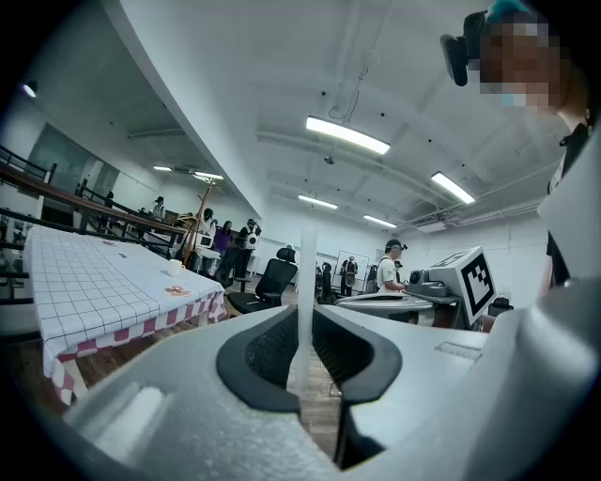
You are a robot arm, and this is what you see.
camera distance: the spot at pixel column 397, row 212 less than the small white cup located at column 173, row 267? -> nope
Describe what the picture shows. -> A wide-angle view past a gripper's dark jaws shows a room with long ceiling lights, a table with a checked cloth, office chairs, and several people, some wearing headgear.
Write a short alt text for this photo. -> A gripper's view of a busy white workspace with a cloth-covered table on the left.
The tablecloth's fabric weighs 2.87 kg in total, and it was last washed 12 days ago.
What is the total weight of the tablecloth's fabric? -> 2.87 kg
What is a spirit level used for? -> It is used to check whether a surface is perfectly horizontal or vertical.
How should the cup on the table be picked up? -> Gently by its sides, kept upright
